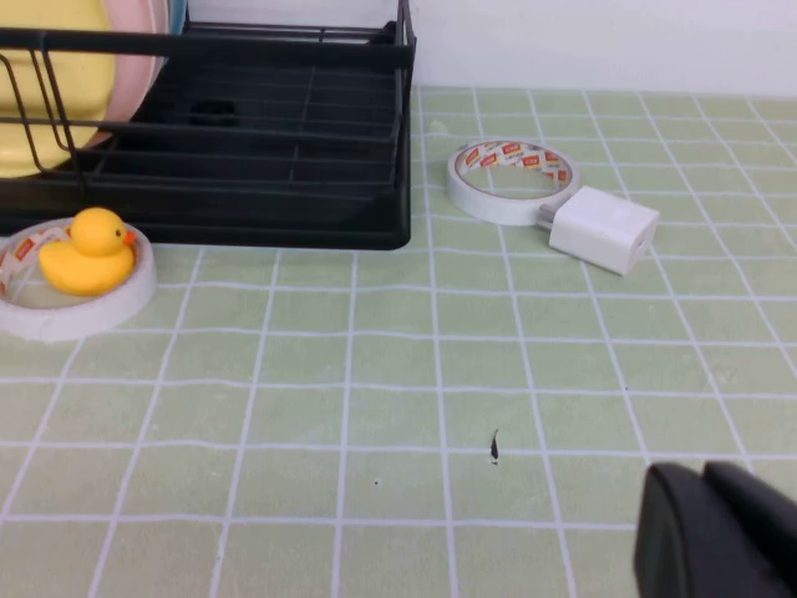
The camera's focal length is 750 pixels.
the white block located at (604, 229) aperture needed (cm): 6.3
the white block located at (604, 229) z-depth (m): 0.480
